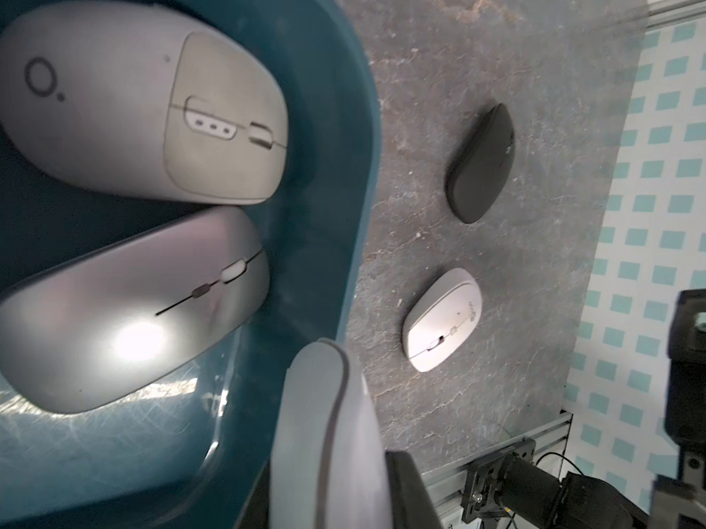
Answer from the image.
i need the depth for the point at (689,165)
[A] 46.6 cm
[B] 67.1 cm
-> [B] 67.1 cm
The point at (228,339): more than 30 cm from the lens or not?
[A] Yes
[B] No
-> [B] No
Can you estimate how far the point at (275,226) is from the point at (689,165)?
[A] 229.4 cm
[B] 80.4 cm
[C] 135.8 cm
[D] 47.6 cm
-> [B] 80.4 cm
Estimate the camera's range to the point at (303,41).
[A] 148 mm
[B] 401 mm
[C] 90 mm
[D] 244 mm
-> [A] 148 mm
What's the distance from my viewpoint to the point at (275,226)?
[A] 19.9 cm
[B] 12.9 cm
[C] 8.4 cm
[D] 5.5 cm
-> [A] 19.9 cm
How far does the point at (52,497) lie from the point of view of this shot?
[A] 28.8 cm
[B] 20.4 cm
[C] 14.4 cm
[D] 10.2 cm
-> [C] 14.4 cm
